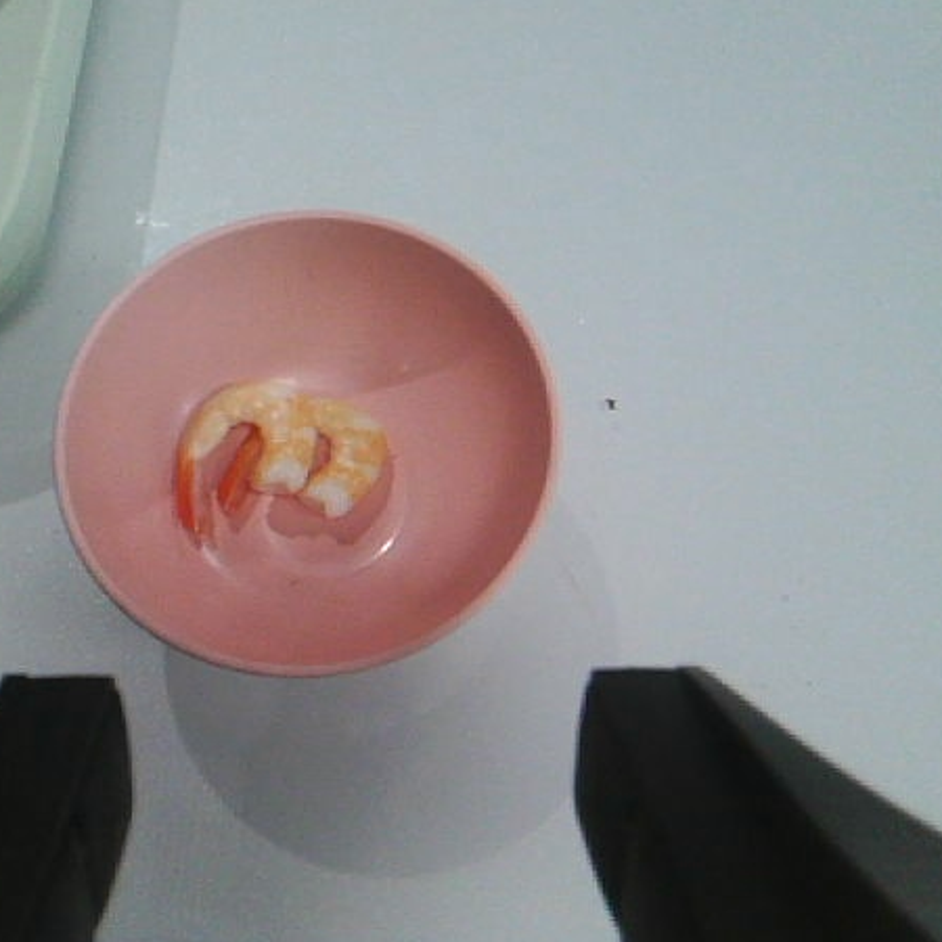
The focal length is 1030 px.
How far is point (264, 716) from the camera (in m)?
0.305
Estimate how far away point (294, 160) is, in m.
0.380
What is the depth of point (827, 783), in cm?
8.5
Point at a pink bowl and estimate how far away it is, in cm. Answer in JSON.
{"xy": [352, 306], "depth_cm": 31.7}
